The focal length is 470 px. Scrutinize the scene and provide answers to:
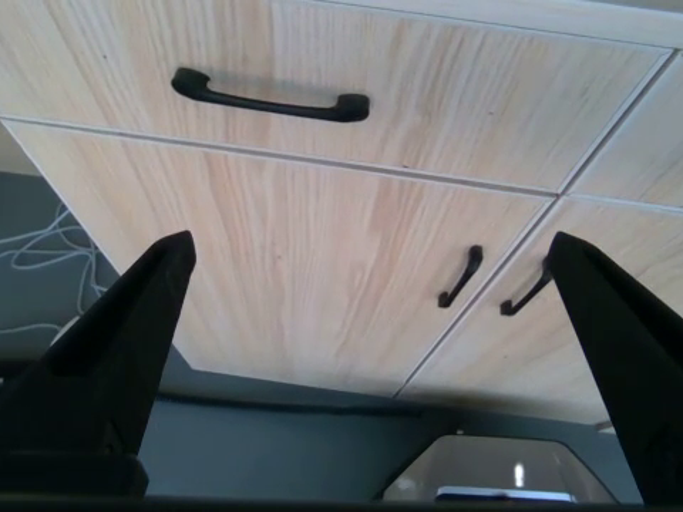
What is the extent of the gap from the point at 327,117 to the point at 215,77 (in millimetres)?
77

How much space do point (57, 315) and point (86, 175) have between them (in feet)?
2.61

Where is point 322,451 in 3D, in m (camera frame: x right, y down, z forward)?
(-0.040, 0.419, 1.004)

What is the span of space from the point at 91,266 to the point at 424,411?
850 millimetres

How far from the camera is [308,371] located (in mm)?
916

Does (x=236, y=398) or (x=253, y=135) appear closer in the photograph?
(x=253, y=135)

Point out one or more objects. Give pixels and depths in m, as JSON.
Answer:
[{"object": "drawer fronts", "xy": [312, 243], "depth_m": 0.481}]

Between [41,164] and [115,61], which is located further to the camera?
[41,164]

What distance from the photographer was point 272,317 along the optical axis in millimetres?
674

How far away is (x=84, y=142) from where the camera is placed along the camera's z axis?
384mm

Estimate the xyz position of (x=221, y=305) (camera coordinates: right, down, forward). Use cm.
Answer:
(-16.7, 6.8, 65.9)

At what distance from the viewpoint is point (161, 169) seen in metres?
0.40

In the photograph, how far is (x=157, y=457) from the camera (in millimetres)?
971

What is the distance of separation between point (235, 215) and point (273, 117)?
0.14 meters

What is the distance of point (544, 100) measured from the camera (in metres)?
0.29

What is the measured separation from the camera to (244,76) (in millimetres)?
302

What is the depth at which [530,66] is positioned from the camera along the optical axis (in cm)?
27.0

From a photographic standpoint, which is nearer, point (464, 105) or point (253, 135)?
point (464, 105)
